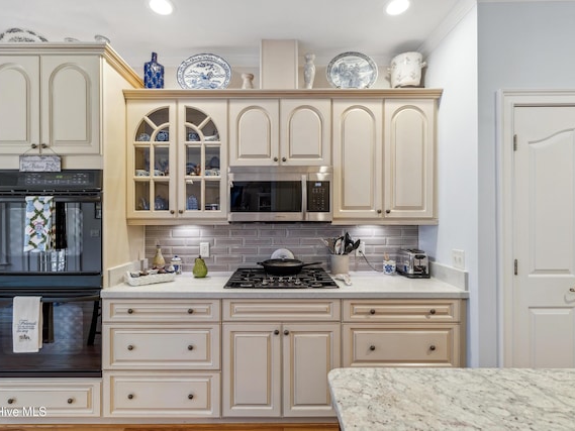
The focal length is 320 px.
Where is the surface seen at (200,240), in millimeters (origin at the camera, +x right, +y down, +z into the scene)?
(-765, 222, 2747)

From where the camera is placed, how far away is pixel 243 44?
8.53ft

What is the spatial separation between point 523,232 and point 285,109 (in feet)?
5.93

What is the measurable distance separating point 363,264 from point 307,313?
2.95 feet

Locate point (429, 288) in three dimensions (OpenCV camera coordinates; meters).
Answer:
(0.98, 0.50, 2.22)

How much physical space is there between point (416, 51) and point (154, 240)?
9.07ft

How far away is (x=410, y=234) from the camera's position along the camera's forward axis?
111 inches

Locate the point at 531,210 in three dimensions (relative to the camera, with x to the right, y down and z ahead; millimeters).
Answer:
(1508, -31, 2005)

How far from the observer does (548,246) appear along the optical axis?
200cm

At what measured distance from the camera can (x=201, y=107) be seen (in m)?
2.44

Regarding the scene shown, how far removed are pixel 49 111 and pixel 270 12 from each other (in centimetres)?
165

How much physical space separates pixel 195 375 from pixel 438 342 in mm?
1631

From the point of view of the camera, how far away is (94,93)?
2.08 metres

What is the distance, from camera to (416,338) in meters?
2.13

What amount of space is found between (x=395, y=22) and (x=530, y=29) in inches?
32.5

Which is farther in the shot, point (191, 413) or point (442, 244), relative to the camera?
point (442, 244)

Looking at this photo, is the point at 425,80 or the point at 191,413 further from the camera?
the point at 425,80

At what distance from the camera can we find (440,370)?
1.03 m

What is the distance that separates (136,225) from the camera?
255 cm

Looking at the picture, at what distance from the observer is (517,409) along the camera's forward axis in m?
0.82
